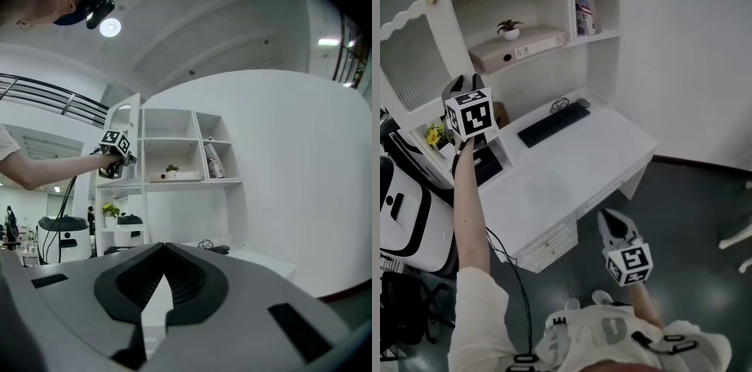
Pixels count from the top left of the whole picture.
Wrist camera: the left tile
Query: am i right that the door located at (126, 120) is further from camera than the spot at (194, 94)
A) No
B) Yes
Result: A
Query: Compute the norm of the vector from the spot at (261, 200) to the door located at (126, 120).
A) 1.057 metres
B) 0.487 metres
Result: A
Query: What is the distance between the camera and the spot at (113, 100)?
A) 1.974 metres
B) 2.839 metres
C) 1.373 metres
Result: B
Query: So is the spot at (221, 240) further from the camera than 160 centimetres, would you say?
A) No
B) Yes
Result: A
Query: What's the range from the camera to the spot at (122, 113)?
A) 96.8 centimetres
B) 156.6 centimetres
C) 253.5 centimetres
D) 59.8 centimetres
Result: D
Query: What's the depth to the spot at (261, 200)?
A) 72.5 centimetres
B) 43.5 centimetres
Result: A
